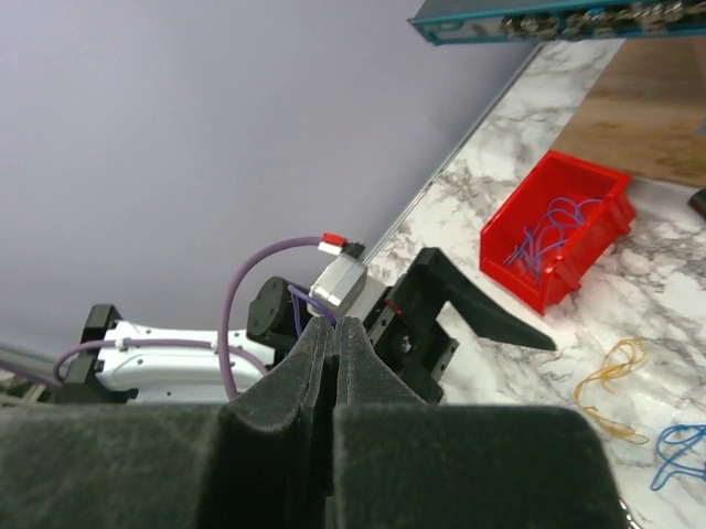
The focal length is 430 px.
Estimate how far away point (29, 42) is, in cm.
52.1
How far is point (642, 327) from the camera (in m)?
0.469
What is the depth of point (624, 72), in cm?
61.2
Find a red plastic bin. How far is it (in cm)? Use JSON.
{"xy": [559, 175], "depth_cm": 56.8}
